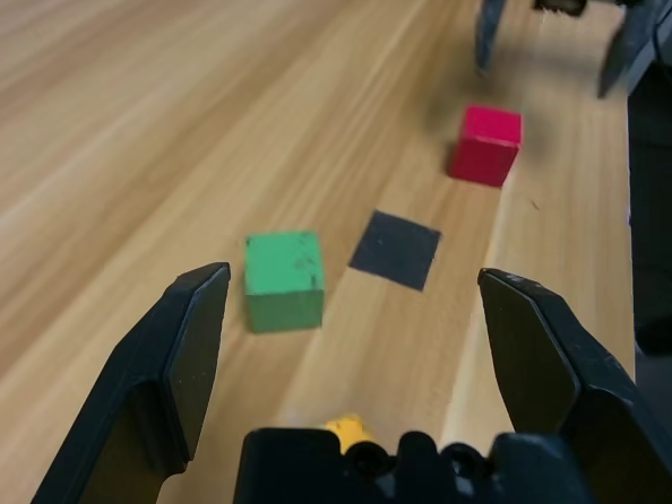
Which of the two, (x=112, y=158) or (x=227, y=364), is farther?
(x=112, y=158)

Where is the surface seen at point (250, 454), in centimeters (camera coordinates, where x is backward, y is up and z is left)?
(-6.1, -2.8, 1.2)

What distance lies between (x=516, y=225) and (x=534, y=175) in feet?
0.20

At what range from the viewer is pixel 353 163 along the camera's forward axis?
13.47 inches

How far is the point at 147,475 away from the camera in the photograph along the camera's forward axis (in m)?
0.08

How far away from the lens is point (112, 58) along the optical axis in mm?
427

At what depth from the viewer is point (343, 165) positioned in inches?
13.36

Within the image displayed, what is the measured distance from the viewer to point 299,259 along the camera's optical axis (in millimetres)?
228

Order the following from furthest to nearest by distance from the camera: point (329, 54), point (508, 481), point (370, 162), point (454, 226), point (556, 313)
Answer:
1. point (329, 54)
2. point (370, 162)
3. point (454, 226)
4. point (556, 313)
5. point (508, 481)

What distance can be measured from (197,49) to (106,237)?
0.830 ft

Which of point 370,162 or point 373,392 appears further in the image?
point 370,162

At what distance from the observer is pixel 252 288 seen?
215mm

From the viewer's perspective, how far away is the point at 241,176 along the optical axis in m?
0.33

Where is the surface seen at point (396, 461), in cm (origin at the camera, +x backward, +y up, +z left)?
(-6.2, -2.9, -0.8)

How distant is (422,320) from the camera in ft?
0.84

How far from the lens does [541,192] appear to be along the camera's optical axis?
0.34m

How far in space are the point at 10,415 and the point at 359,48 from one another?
1.388 feet

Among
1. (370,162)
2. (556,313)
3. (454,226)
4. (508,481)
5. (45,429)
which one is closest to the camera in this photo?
(508,481)

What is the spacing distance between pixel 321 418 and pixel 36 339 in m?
0.16

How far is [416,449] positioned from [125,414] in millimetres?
45

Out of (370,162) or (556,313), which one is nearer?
(556,313)

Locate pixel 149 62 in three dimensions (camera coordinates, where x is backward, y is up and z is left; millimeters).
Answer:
(-424, 181, 177)

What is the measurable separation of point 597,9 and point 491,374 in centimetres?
54.6
